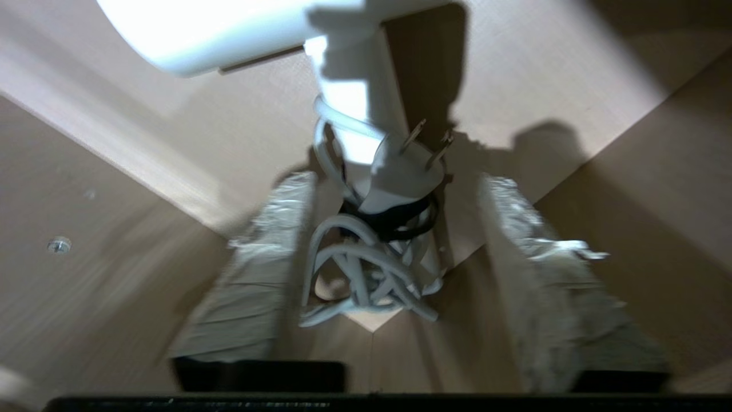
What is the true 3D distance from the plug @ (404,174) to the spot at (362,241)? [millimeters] 36
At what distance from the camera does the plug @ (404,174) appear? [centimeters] 15.4
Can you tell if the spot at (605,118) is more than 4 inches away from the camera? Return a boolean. true
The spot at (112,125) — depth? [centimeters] 20.1
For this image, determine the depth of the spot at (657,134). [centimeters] 17.5
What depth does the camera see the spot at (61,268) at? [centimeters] 16.0
